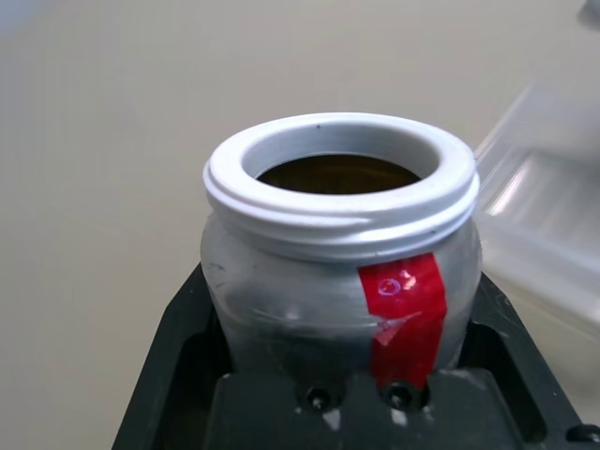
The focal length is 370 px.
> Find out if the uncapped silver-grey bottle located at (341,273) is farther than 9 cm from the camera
no
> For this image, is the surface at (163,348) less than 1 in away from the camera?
no
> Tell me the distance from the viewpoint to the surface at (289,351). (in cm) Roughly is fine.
7 cm
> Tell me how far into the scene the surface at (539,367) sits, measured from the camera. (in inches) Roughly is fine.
3 in
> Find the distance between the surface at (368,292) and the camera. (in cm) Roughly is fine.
6 cm
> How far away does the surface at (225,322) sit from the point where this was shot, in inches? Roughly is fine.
3 in
